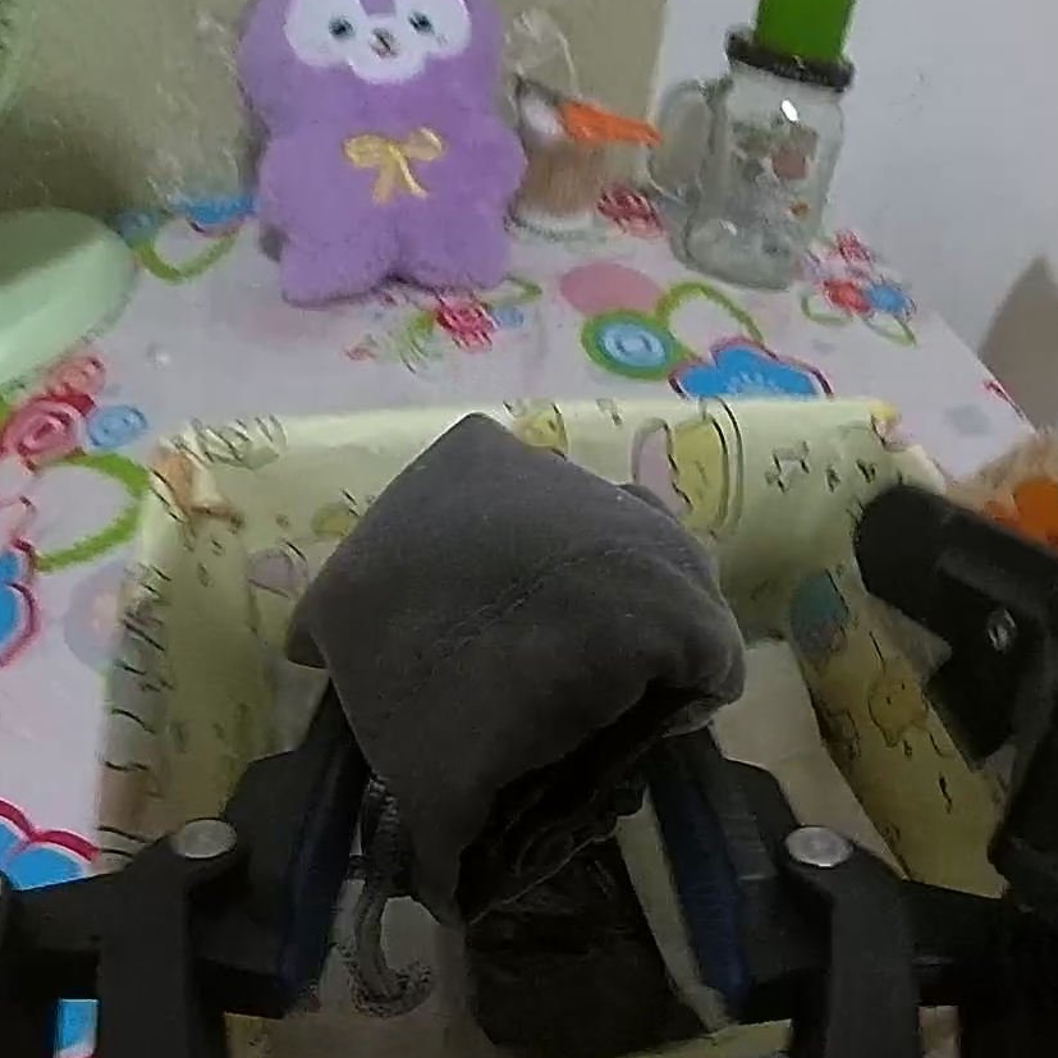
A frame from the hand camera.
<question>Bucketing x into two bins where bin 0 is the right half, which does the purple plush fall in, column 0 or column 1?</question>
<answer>Column 1.</answer>
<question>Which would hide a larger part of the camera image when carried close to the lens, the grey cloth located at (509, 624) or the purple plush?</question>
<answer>The purple plush.</answer>
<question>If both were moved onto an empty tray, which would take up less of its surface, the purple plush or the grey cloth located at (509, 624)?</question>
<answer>The grey cloth.</answer>
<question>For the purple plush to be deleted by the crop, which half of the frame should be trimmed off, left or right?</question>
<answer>Left.</answer>
